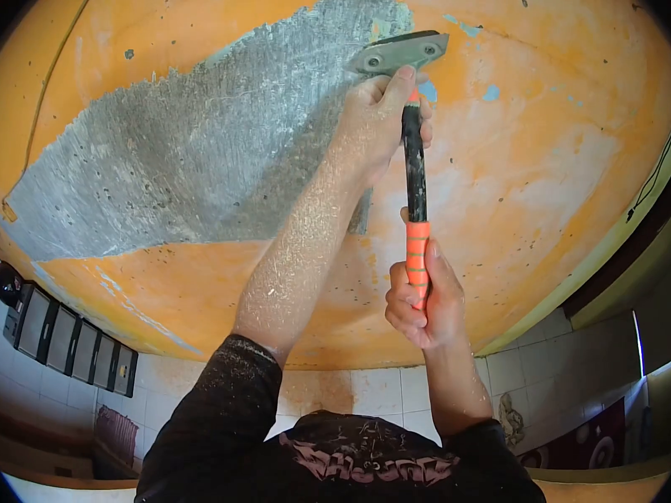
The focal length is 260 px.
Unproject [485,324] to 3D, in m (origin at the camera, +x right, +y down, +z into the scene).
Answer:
(0.634, 0.303, 0.924)

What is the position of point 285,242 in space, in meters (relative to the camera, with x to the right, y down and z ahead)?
(-0.050, -0.009, 0.258)

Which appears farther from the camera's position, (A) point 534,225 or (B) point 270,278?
(A) point 534,225

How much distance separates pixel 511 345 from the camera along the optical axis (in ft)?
4.638

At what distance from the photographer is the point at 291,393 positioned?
4.546 ft

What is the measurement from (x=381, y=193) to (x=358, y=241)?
125mm

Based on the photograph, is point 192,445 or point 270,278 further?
point 270,278

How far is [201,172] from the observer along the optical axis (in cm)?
34.4

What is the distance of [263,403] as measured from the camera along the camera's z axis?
240 mm

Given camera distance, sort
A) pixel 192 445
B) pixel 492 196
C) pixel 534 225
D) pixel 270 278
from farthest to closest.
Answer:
1. pixel 534 225
2. pixel 492 196
3. pixel 270 278
4. pixel 192 445

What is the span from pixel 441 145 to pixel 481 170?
8.9 cm

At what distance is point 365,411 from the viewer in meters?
1.297

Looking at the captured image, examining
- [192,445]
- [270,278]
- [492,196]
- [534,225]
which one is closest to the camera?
[192,445]

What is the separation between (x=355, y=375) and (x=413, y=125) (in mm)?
1521

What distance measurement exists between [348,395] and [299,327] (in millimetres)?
1318

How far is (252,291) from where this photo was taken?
0.281 metres

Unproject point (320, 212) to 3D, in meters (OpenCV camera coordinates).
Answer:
(-0.014, -0.036, 0.240)

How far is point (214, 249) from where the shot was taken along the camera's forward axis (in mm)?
504

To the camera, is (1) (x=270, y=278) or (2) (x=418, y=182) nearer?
(2) (x=418, y=182)

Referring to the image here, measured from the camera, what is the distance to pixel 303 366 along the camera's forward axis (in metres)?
1.417

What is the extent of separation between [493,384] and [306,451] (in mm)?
1630

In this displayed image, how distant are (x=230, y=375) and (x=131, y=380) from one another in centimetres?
205.5

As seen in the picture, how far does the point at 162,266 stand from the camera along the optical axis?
0.556 meters
